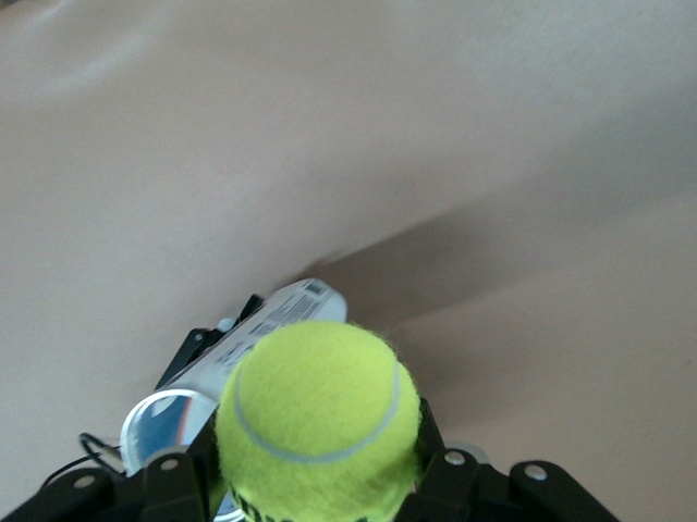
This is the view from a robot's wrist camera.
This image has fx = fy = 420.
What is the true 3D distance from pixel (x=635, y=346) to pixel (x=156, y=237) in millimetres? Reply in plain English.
Approximately 436 millimeters.
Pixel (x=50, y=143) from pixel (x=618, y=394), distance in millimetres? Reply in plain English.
Around 563 millimeters.
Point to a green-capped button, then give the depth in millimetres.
I can't see the green-capped button here.
